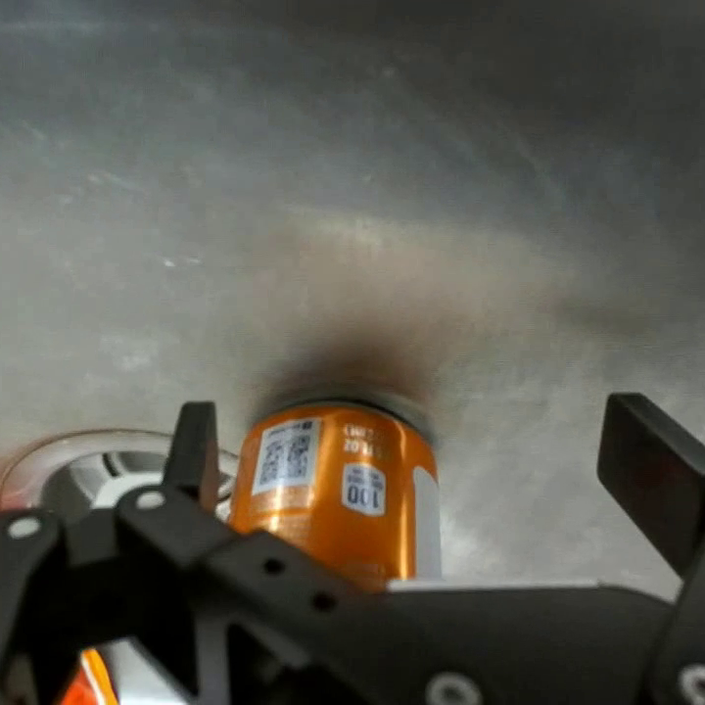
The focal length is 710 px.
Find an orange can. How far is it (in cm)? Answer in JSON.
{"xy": [342, 490], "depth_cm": 17.2}
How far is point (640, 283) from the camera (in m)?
0.159
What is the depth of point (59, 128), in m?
0.144
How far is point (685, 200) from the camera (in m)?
0.144
